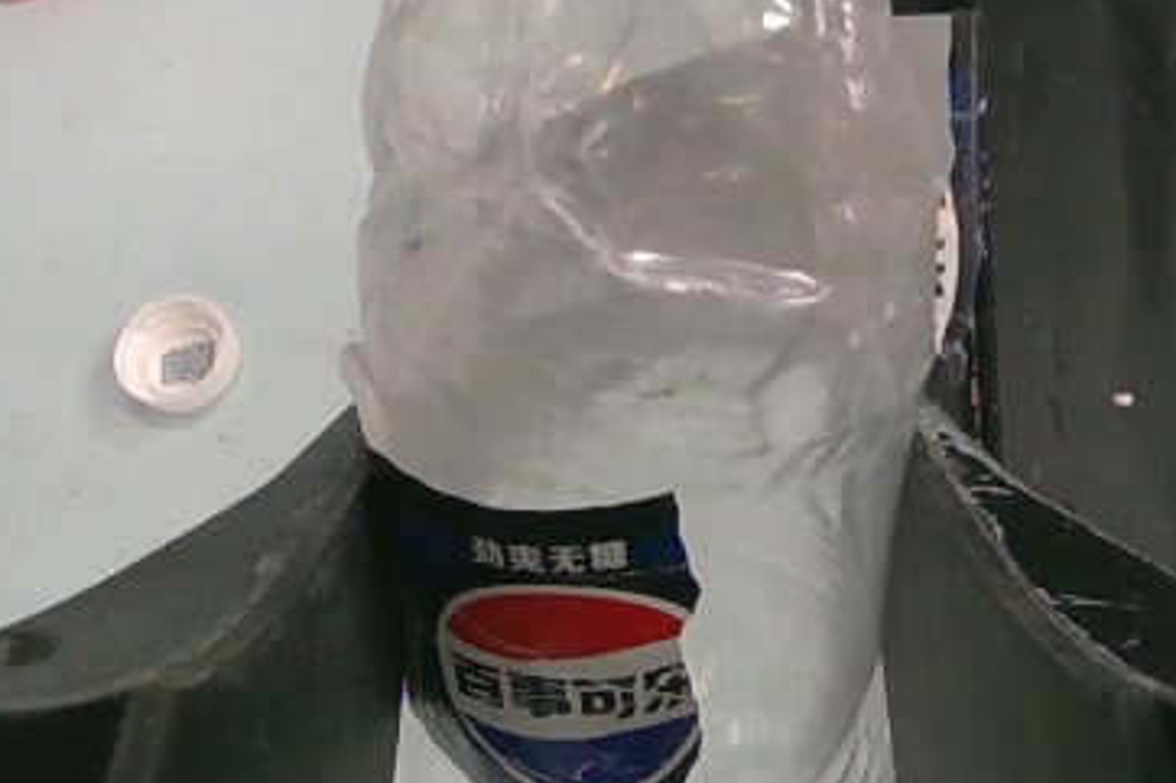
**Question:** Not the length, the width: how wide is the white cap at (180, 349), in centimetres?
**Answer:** About 3.4 cm

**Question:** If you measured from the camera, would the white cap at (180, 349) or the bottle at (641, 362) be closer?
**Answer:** The bottle

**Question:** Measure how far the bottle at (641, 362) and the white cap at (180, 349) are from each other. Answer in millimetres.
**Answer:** About 276 mm

